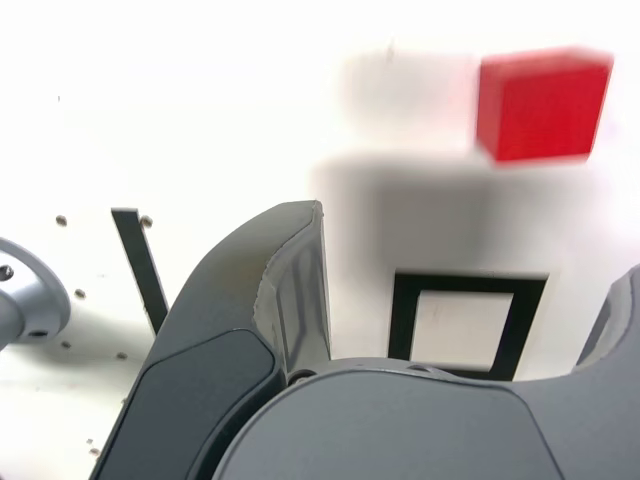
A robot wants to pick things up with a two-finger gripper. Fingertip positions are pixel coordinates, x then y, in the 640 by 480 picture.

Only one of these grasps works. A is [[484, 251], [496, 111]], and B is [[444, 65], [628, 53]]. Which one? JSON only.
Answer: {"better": "B", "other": "finger_hits_object"}

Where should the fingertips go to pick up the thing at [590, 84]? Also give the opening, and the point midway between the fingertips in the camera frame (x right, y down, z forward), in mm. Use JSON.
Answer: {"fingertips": [[511, 180], [548, 2]], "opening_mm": 82, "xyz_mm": [102, -67, 188]}

